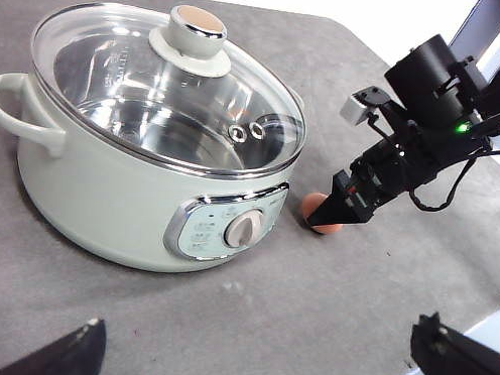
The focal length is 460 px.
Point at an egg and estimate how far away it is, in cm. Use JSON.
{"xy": [315, 204], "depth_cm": 55.0}
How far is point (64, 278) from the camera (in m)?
0.386
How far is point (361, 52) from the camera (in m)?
1.108
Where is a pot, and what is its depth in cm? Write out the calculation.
Location: (114, 200)
Opposite edges: (36, 27), (259, 241)
Span in the image = √((259 - 36)² + (241 - 27)²) = 309 px
Physical span ≈ 24.4 cm
Depth = focal length · physical span / span in the image = 460 · 24.4 / 309 = 36.3 cm
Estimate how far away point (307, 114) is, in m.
0.771
